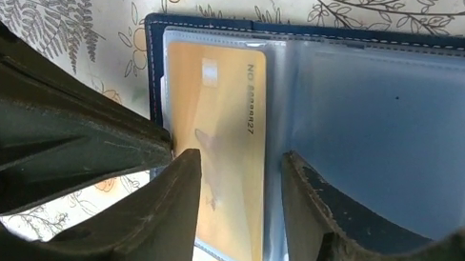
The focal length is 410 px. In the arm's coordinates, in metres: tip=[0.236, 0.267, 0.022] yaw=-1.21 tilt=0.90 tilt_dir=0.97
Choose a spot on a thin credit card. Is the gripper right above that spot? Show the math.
Thin credit card: pixel (216, 74)
Going straight down, the gripper lands at: (246, 156)
Gap right in the image ≈ -0.013 m
Gap up in the image ≈ 0.030 m
Image right, in the arm's axes = (cos(yaw), sin(yaw)) = (cos(-1.21), sin(-1.21)) = (0.353, -0.936)
Image up, in the arm's axes = (-sin(yaw), cos(yaw)) = (0.936, 0.353)
Move = gap right * image right + gap up * image up = -0.013 * (0.353, -0.936) + 0.030 * (0.936, 0.353) = (0.023, 0.023) m
Goal = tip + move = (0.236, 0.267) + (0.023, 0.023) = (0.259, 0.290) m
Distance to move = sqrt(0.023^2 + 0.023^2) = 0.033 m
Lined up (within 0.02 m)? 0.033 >= 0.02, so no
